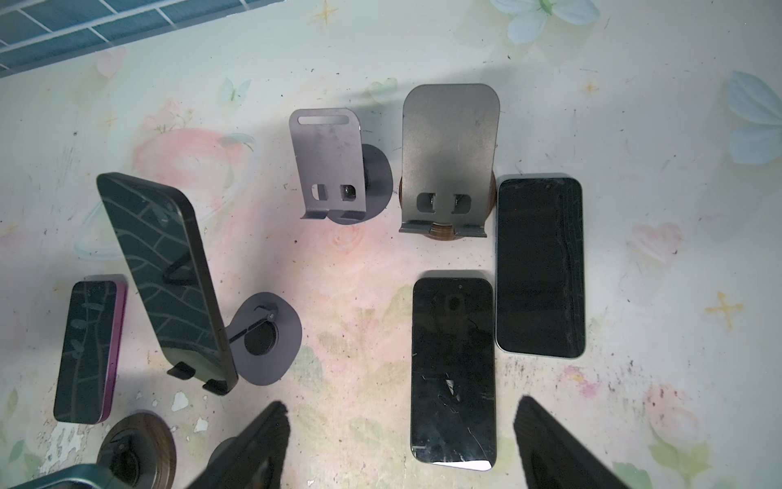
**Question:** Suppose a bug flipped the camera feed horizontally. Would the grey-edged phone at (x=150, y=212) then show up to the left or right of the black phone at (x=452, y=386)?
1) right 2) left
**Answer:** 1) right

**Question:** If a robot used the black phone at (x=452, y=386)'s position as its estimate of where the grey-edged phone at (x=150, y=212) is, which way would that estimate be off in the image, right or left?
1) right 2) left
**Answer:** 1) right

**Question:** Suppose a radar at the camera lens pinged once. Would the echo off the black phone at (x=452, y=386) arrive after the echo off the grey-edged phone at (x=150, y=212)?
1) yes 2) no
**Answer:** 1) yes

